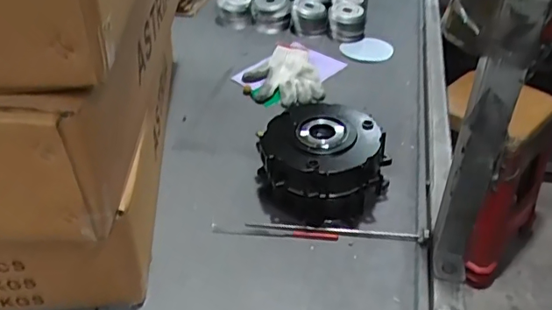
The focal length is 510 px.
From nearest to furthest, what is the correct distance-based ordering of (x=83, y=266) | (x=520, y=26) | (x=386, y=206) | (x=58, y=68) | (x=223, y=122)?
1. (x=58, y=68)
2. (x=520, y=26)
3. (x=83, y=266)
4. (x=386, y=206)
5. (x=223, y=122)

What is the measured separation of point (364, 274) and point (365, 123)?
0.734 feet

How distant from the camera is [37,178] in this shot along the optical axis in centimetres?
42.8

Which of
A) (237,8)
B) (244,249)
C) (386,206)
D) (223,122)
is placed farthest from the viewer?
(237,8)

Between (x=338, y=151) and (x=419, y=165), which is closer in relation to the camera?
(x=338, y=151)

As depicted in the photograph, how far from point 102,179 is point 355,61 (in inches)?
29.57

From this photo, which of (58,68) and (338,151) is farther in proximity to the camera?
(338,151)

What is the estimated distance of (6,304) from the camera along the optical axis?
1.932ft

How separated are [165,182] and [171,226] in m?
0.093

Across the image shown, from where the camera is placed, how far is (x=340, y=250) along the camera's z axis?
69.2 centimetres

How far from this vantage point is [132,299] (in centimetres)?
62.4

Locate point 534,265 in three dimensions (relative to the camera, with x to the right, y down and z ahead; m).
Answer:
(0.846, 0.363, 1.686)

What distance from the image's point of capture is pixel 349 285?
2.109 feet

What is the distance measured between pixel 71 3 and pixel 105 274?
0.343m

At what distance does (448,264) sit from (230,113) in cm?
47.8

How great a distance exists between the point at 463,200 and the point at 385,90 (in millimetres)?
434

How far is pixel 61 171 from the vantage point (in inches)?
16.68

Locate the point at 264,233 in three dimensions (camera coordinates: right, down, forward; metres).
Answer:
(-0.016, 0.109, 0.717)

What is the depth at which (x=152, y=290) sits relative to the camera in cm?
64.0

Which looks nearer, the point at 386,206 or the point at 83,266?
the point at 83,266

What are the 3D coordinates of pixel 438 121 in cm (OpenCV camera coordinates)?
(28.5, -5.9, 90.1)

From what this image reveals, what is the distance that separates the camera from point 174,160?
849 millimetres

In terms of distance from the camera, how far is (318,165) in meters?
0.676
